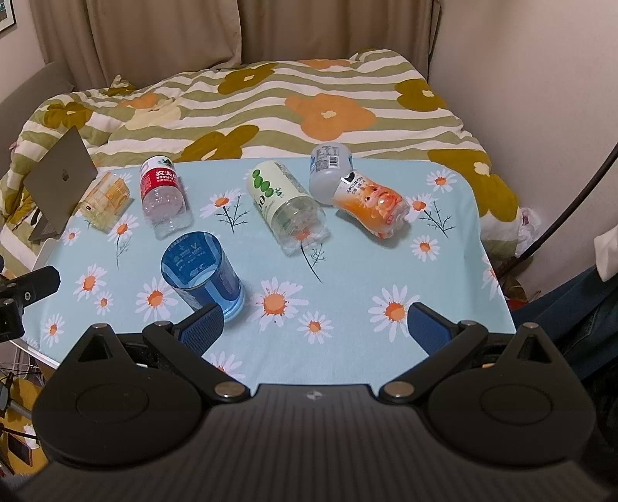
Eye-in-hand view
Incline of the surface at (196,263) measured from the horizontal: 83 degrees
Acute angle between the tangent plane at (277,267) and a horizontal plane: 0 degrees
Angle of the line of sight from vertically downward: 34 degrees
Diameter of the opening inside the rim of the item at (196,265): 2 inches
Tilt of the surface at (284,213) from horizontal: 57 degrees
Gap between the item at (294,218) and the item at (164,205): 4 inches
